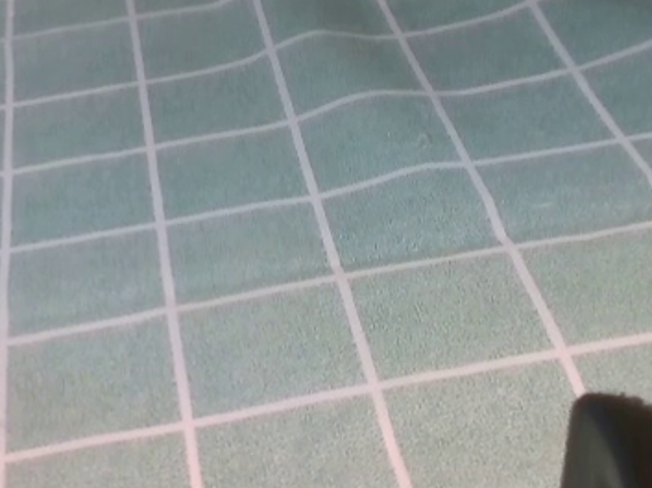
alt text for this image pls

Close view of a green, pale-lined grid surface with gentle ripples and a dark shape at the edge.

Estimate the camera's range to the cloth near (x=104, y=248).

The camera is 28.8cm from the cloth near (x=104, y=248).

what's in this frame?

A slightly wrinkled green fabric-like surface with a grid of pale lines, plus a dark object poking in at the lower right corner.

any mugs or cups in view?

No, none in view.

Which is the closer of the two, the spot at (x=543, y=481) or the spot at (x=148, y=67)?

Pretty sure it's the spot at (x=543, y=481).

